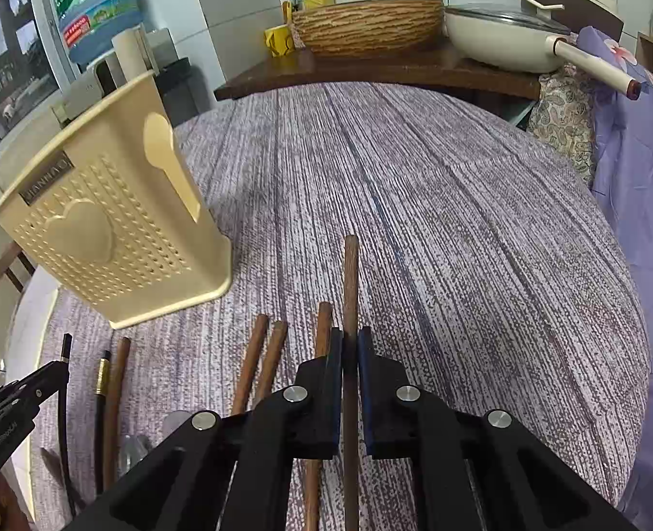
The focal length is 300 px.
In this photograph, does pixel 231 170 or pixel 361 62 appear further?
pixel 361 62

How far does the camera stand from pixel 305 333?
0.589 feet

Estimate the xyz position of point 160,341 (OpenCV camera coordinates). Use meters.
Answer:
(-0.128, 0.058, 0.197)

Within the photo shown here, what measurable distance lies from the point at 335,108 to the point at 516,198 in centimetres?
27.9

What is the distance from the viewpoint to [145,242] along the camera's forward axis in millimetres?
159

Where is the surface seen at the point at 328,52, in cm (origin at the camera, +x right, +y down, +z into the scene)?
(-0.5, -49.3, 56.2)

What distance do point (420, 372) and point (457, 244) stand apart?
9.5 cm

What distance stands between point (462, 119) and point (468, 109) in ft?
0.114

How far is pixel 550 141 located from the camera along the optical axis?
0.436m

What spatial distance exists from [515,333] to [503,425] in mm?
116

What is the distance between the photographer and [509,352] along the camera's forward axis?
0.141 meters

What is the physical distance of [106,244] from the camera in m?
0.148

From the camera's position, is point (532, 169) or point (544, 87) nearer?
point (532, 169)

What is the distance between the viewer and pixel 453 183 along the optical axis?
0.236m

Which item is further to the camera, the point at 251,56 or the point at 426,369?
the point at 251,56

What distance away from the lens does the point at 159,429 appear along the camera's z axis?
6.03 inches

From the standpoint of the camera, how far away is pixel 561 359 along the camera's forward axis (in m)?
0.127

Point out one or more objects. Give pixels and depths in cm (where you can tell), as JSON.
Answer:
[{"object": "white pan", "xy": [503, 37], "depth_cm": 33.7}, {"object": "woven basket", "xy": [368, 27], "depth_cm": 46.1}, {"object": "brown wooden chopstick", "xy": [350, 278]}, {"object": "purple striped cloth", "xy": [445, 239], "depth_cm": 19.8}]
